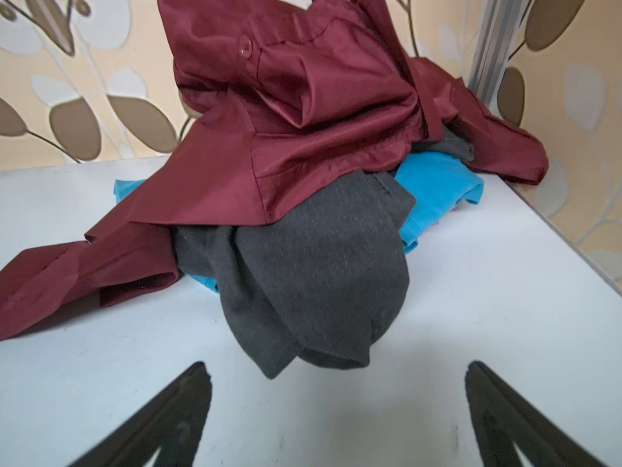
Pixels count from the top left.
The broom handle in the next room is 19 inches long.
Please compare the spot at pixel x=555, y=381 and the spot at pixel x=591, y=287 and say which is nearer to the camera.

The spot at pixel x=555, y=381

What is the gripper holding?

The gripper isn't holding anything.

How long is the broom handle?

19 inches

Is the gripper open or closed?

Open

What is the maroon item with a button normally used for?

Wearing

